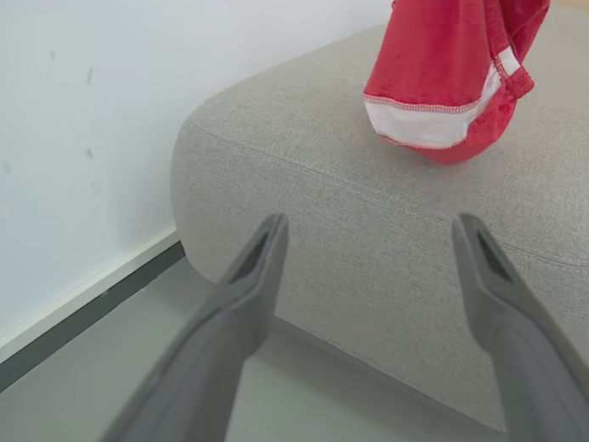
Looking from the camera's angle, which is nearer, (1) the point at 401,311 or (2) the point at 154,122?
(1) the point at 401,311

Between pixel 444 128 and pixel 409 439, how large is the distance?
397 mm

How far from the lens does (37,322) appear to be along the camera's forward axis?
1.965 ft

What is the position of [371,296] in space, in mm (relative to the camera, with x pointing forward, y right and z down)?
(416, 79, 78)

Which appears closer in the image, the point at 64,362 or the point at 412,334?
the point at 412,334

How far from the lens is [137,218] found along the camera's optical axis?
681 millimetres

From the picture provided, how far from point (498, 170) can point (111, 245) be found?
551 mm

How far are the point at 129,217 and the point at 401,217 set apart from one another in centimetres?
44.7

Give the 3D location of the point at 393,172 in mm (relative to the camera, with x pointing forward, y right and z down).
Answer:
(398, 98, -47)

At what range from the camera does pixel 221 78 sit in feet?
2.32

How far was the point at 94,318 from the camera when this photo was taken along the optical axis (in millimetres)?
671

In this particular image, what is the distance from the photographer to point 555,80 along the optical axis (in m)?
0.55

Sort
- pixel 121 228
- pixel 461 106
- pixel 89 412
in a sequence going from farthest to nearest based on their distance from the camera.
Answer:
pixel 121 228 > pixel 89 412 > pixel 461 106

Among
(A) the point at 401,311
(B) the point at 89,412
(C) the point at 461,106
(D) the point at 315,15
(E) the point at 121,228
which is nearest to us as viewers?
(C) the point at 461,106

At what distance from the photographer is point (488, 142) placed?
14.00 inches

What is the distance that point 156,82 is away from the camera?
2.025 feet

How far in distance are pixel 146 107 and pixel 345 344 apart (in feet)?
1.41

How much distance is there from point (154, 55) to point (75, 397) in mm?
468

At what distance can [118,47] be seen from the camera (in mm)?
558

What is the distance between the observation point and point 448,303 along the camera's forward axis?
36.9 cm

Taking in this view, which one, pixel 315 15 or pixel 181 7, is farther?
pixel 315 15

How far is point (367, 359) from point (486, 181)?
0.24 m

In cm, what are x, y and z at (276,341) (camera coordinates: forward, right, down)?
(62.4, -2.3, 17.9)
